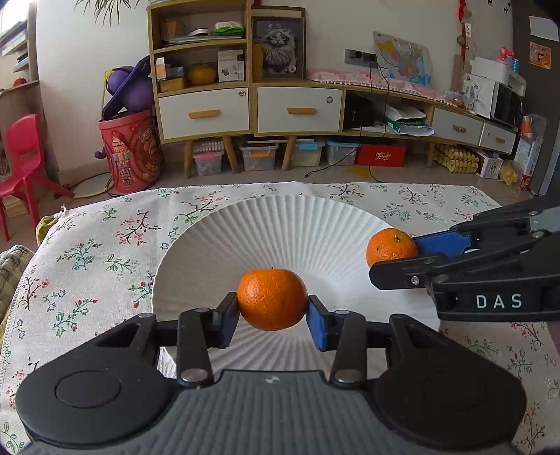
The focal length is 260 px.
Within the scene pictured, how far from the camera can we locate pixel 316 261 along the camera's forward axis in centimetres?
23.4

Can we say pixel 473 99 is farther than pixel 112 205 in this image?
Yes

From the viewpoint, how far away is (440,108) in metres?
1.03

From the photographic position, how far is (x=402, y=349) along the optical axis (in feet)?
0.22

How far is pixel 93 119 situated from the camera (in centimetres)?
102.9

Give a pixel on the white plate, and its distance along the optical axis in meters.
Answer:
(280, 224), 0.250 meters

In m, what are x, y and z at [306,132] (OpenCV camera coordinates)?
(0.147, -0.461, 1.054)

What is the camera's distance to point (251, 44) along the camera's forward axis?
78.7cm

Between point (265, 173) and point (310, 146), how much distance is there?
0.802ft

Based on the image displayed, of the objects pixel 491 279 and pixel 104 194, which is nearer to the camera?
pixel 491 279

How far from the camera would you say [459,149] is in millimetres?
1243

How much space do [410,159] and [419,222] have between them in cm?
126.0

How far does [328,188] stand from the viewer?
0.36 meters

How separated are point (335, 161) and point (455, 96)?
925 millimetres

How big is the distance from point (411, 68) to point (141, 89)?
1387 millimetres

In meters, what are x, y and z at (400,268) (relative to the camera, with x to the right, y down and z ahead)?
(0.072, 0.016, 0.133)

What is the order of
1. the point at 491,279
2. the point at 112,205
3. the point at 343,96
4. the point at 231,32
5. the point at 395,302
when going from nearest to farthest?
the point at 491,279
the point at 395,302
the point at 112,205
the point at 231,32
the point at 343,96

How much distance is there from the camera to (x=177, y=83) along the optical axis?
84.7 centimetres
